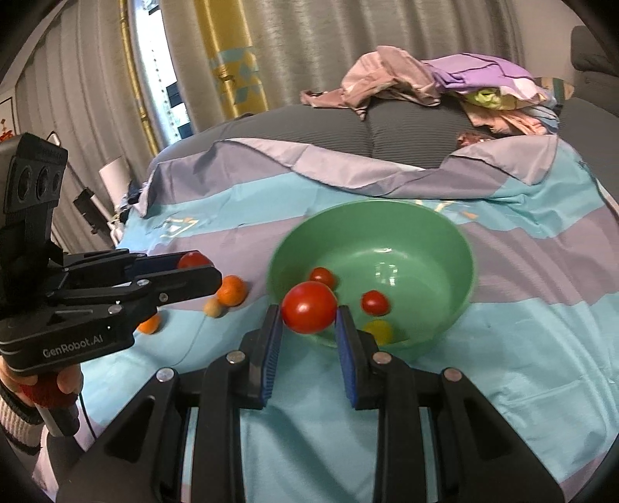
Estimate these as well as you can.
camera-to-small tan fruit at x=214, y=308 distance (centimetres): 28.7
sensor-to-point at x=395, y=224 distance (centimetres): 28.7
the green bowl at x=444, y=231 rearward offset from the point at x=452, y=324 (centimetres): 9.2
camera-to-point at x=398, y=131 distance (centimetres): 49.3
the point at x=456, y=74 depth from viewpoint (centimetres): 33.3
